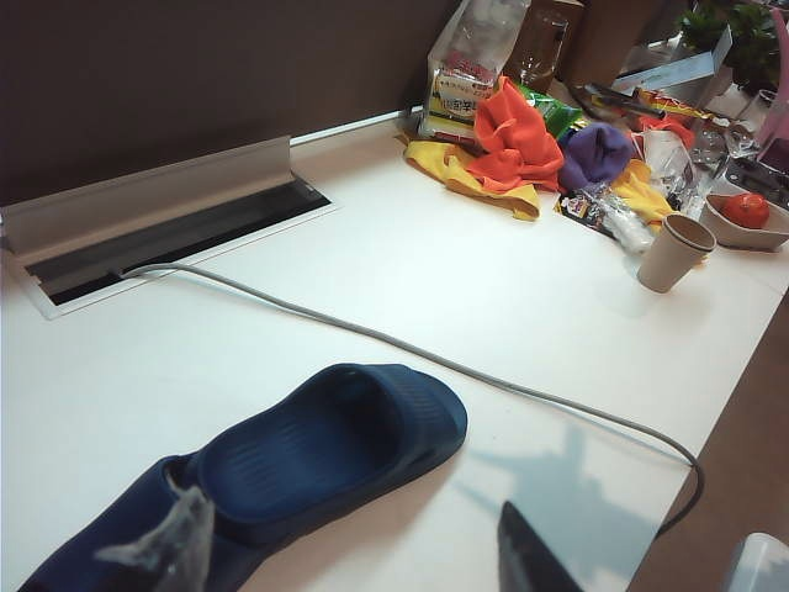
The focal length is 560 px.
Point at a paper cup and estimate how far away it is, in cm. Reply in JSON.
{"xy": [672, 253], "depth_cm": 79.8}
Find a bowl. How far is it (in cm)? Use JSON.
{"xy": [750, 237], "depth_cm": 98.1}
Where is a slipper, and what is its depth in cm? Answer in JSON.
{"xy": [321, 444], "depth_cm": 46.8}
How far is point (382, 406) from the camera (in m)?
0.499
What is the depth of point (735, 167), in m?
1.152
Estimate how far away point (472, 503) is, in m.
0.520
